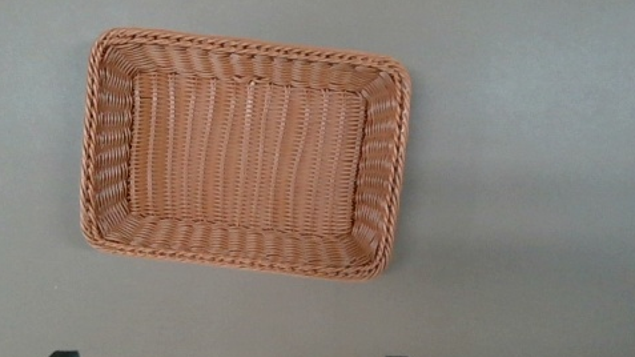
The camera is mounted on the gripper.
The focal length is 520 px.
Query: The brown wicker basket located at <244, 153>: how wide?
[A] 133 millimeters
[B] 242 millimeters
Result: [B] 242 millimeters
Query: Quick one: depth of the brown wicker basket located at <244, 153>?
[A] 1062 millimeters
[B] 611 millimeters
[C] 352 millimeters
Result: [B] 611 millimeters
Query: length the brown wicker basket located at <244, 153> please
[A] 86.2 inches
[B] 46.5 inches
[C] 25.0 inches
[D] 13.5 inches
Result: [D] 13.5 inches
